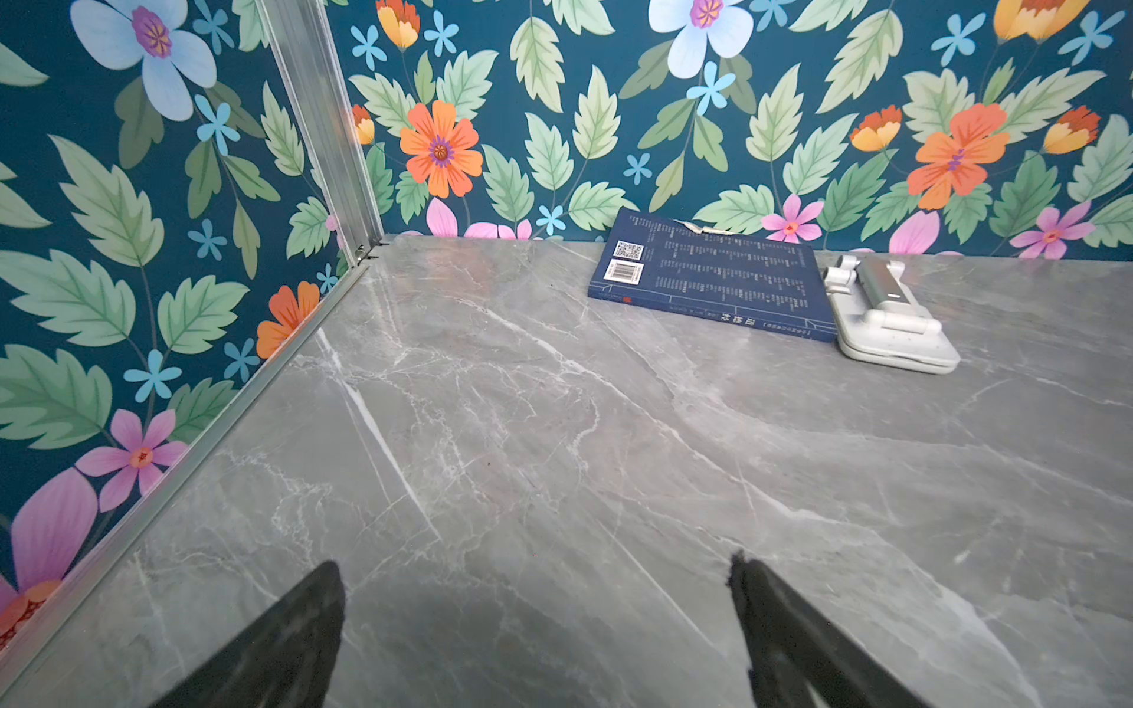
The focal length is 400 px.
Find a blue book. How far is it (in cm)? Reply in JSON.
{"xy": [745, 281], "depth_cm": 33.3}
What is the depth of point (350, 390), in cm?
26.6
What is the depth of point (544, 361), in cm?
28.2
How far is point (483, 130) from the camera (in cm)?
40.0
